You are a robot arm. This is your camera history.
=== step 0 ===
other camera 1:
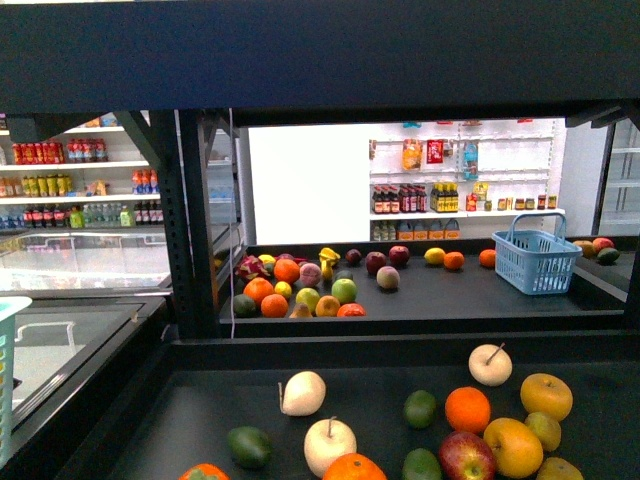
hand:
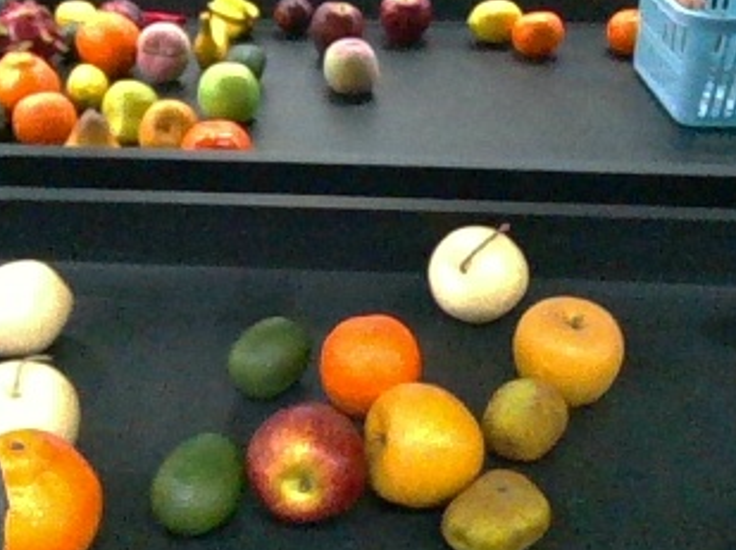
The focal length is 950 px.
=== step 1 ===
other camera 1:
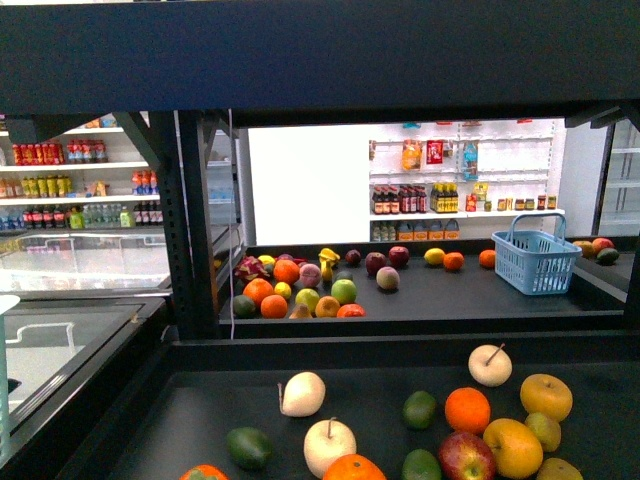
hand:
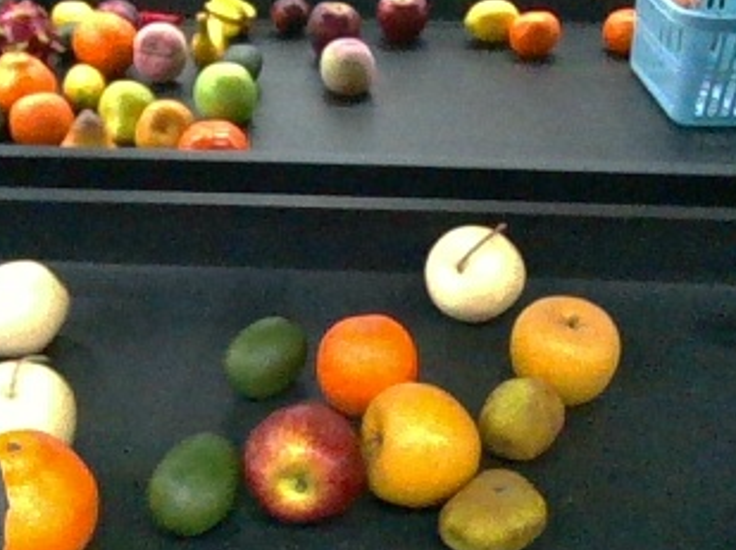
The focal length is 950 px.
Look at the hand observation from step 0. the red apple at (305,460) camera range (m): 0.630
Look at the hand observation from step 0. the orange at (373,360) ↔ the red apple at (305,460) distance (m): 0.123
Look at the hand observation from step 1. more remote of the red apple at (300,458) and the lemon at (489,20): lemon
